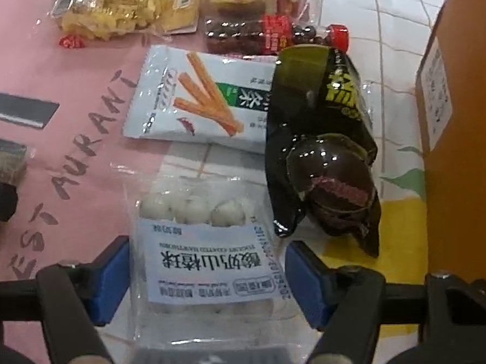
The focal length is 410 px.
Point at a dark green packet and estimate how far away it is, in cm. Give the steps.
Position in the image: (320, 155)
Endpoints: (315, 45), (325, 230)
Apparent size = sqrt((325 - 315)^2 + (230 - 45)^2) = 185 px
Physical size ≈ 8.9 cm
Distance = focal length * physical size / apparent size = 410 * 8.9 / 185 = 19.7 cm
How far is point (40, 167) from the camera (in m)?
0.223
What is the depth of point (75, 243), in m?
0.193
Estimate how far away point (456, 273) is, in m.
0.148
